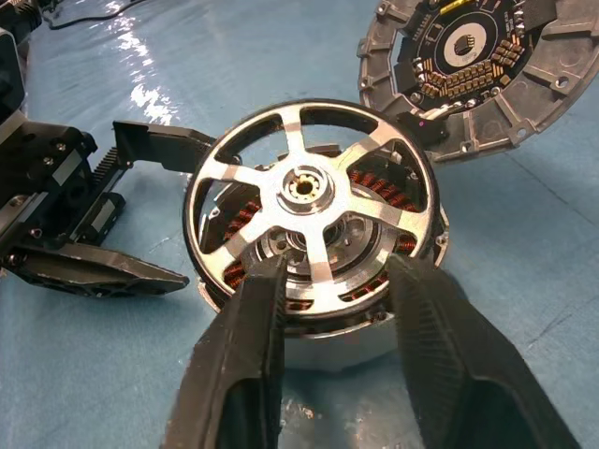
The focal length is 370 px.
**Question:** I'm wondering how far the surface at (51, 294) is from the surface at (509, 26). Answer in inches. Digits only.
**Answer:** 9.3

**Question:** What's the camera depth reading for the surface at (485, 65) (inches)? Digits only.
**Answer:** 5.1

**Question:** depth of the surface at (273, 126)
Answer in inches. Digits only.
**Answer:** 4.7

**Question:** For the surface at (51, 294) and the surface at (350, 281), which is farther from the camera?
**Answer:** surface at (51, 294)

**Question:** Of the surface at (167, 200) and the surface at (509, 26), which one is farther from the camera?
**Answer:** surface at (167, 200)

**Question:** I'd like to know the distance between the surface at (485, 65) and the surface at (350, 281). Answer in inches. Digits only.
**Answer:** 3.7

